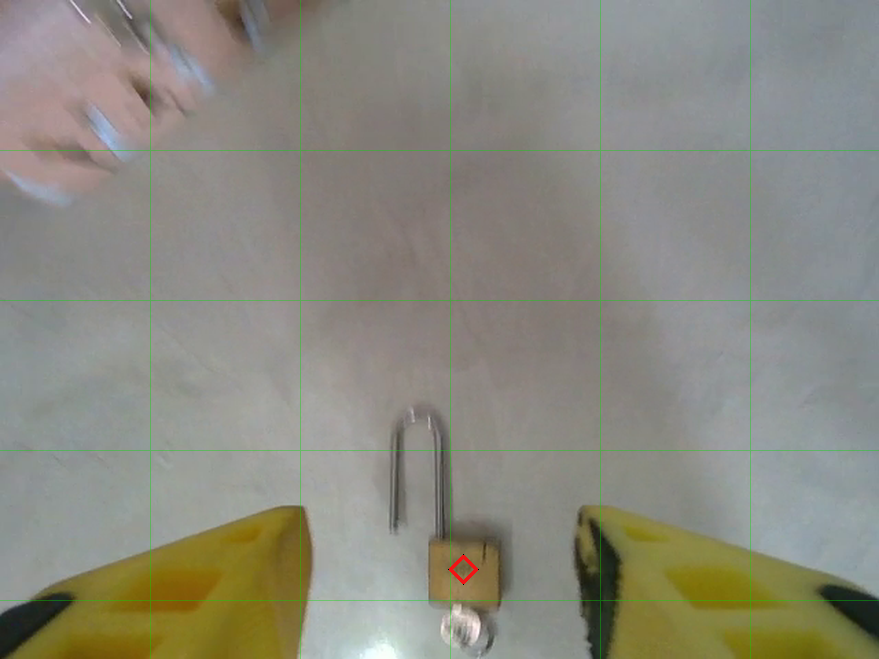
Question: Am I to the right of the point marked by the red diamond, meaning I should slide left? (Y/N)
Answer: N

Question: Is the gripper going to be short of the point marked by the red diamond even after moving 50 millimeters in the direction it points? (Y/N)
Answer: Y

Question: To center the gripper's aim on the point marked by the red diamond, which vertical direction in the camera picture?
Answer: down

